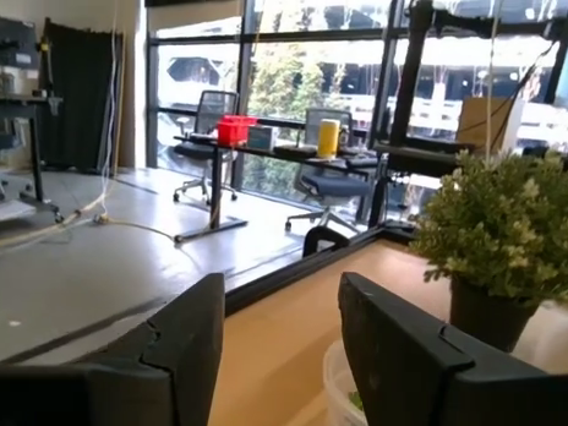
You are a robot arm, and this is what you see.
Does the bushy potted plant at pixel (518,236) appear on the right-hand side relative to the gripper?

Yes.

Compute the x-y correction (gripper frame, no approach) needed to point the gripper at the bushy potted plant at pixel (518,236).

To center the bushy potted plant at pixel (518,236) on the tool axis, the gripper moves 22.0cm right and 6.9cm down.

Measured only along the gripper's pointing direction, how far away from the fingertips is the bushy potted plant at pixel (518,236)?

The remaining forward travel before the fingers are even with the bushy potted plant at pixel (518,236) is 21.6cm.

